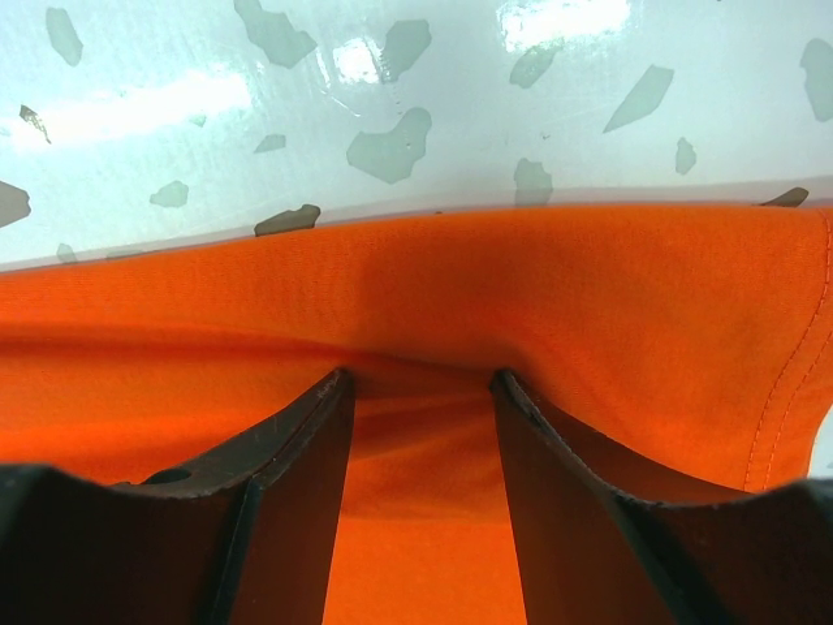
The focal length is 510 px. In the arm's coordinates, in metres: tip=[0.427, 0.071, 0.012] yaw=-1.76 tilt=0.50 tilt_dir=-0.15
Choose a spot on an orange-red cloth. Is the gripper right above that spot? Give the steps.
Orange-red cloth: at (672, 324)
Spot straight below the gripper: (422, 382)
Error right in the picture ≈ 0.067 m
Error up in the picture ≈ 0.020 m
Picture right, in the arm's axes = (cos(yaw), sin(yaw)) = (cos(-1.76), sin(-1.76)) = (-0.188, -0.982)
Picture up, in the arm's axes = (-sin(yaw), cos(yaw)) = (0.982, -0.188)
Move = error right · picture right + error up · picture up = 0.067 · (-0.188, -0.982) + 0.020 · (0.982, -0.188) = (0.007, -0.070) m
Goal = tip + move = (0.427, 0.071) + (0.007, -0.070) = (0.434, 0.001) m
Length of the move = √(0.007² + (-0.070)²) = 0.070 m
Lined up (within 0.02 m)? 0.070 ≥ 0.02, so no
